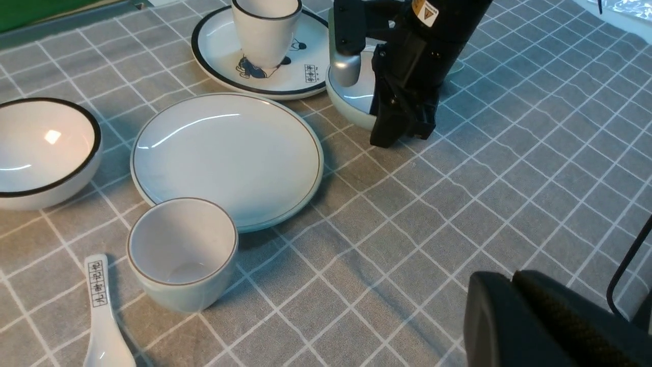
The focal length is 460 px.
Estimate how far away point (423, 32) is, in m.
0.39
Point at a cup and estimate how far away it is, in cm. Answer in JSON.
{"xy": [182, 242], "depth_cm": 36.1}
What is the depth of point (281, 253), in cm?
40.4
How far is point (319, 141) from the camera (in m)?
0.50
